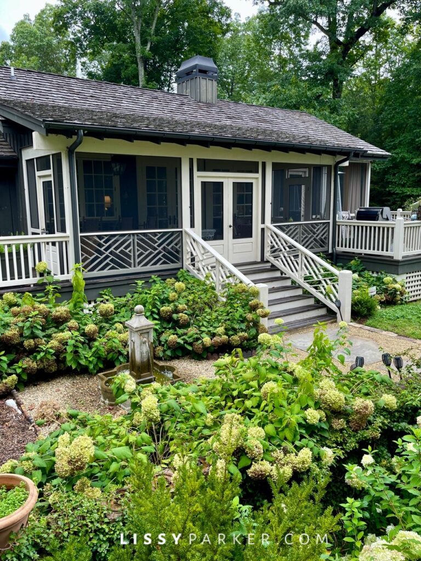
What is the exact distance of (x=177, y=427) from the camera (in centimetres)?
348

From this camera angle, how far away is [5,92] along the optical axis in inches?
386

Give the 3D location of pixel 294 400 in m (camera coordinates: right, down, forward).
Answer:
(0.65, 0.92, 3.54)

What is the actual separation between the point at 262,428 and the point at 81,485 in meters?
1.24

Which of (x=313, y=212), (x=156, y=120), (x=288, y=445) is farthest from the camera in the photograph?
(x=313, y=212)

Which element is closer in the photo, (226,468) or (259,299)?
(226,468)

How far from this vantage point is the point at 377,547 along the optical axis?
6.48ft

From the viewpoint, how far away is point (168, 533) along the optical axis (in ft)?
6.57

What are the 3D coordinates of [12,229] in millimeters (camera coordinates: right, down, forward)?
(-4718, -1220, 10922)

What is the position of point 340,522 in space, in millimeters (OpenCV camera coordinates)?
(878, 1633, 3096)

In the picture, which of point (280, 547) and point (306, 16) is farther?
point (306, 16)

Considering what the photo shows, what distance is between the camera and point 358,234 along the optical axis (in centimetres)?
1198

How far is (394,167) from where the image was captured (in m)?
24.5

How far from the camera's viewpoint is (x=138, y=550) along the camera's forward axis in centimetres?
205

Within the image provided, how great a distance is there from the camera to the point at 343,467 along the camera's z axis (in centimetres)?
338

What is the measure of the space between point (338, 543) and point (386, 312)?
769 cm

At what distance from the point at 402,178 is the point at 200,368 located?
20.7 meters

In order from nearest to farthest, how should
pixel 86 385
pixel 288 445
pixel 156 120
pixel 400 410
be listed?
pixel 288 445
pixel 400 410
pixel 86 385
pixel 156 120

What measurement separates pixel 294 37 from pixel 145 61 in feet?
29.3

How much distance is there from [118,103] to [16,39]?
33.1 metres

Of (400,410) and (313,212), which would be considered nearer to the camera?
(400,410)

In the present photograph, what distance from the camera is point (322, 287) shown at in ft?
31.9

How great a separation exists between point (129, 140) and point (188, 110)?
4.11m
